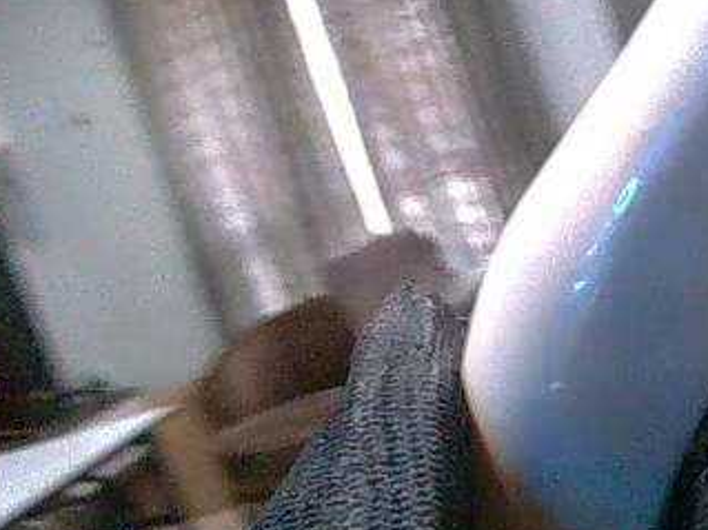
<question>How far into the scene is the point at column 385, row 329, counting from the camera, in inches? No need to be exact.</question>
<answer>~3in.</answer>
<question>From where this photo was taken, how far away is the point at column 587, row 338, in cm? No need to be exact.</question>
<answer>~7cm.</answer>
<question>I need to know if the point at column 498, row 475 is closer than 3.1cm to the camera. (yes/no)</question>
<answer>No.</answer>
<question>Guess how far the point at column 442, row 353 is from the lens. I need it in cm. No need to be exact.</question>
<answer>~8cm.</answer>
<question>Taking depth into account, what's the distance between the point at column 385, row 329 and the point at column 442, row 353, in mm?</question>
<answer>~8mm.</answer>
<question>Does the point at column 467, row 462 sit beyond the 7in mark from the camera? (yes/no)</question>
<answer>No.</answer>
